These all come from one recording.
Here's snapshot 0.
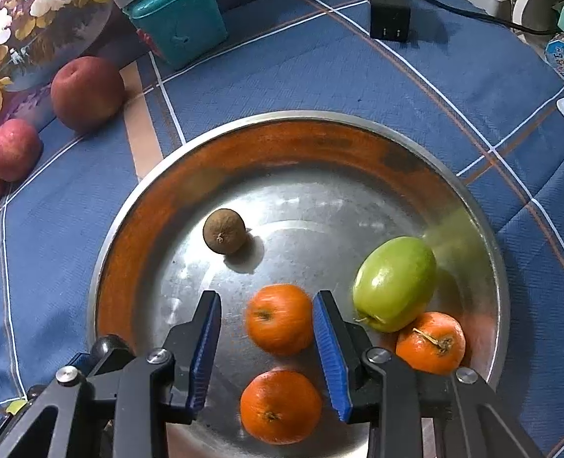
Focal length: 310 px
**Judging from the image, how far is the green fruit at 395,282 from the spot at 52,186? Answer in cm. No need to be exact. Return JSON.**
{"value_cm": 31}

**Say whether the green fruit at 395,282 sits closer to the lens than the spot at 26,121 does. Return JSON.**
{"value": true}

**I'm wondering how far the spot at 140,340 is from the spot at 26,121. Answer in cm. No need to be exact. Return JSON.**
{"value_cm": 30}

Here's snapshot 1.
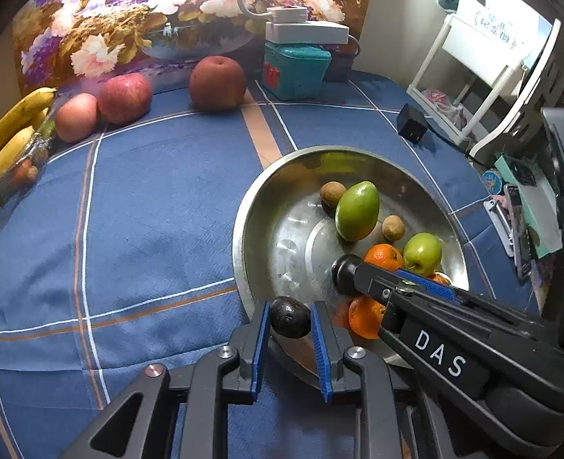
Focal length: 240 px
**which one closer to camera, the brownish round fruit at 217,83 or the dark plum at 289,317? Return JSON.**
{"value": "dark plum"}

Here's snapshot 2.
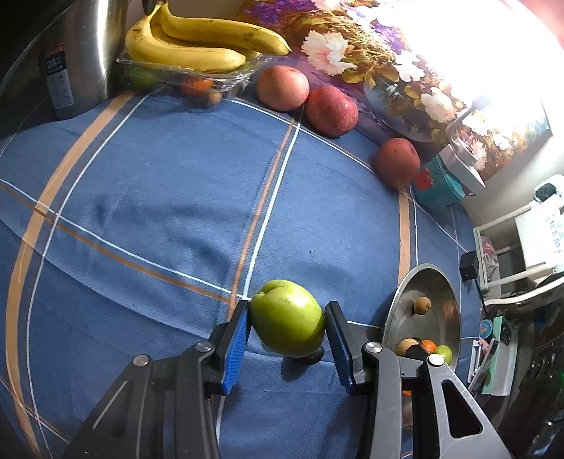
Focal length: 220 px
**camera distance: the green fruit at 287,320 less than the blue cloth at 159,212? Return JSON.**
{"value": true}

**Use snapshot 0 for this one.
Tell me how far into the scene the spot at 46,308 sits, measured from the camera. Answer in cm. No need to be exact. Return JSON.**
{"value_cm": 19}

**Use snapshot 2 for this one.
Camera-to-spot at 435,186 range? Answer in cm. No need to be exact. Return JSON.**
{"value_cm": 30}

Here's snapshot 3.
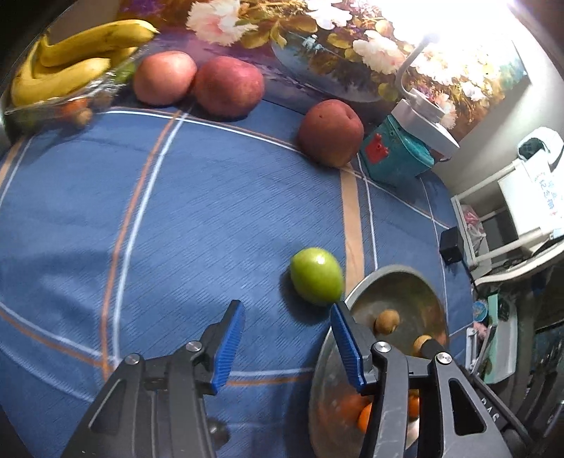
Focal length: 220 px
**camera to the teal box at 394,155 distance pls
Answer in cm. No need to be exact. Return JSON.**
{"value_cm": 24}

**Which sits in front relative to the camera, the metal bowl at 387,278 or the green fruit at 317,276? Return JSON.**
{"value": "green fruit"}

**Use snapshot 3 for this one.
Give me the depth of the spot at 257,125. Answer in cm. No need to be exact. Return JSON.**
{"value_cm": 22}

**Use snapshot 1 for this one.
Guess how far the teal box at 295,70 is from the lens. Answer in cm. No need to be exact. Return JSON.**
{"value_cm": 27}

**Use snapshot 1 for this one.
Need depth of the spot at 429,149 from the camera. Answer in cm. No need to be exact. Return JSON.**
{"value_cm": 34}

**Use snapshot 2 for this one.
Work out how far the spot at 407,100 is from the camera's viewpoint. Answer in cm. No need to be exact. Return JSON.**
{"value_cm": 25}

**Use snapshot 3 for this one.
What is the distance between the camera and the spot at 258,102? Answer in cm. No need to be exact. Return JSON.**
{"value_cm": 20}

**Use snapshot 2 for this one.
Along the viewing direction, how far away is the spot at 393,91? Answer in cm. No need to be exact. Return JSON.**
{"value_cm": 25}

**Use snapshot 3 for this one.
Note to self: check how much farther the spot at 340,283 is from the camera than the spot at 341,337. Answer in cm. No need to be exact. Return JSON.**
{"value_cm": 7}

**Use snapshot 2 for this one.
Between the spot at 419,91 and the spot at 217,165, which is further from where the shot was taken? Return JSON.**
{"value": "spot at 419,91"}

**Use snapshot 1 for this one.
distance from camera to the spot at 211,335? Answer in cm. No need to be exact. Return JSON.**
{"value_cm": 16}

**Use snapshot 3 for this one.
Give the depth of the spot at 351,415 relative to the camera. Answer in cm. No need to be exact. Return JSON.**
{"value_cm": 16}

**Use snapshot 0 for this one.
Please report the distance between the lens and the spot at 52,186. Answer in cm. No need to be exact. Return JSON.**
{"value_cm": 24}

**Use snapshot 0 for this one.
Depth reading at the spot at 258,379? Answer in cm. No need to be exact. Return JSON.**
{"value_cm": 14}

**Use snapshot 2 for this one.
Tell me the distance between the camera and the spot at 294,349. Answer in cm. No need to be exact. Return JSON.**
{"value_cm": 11}

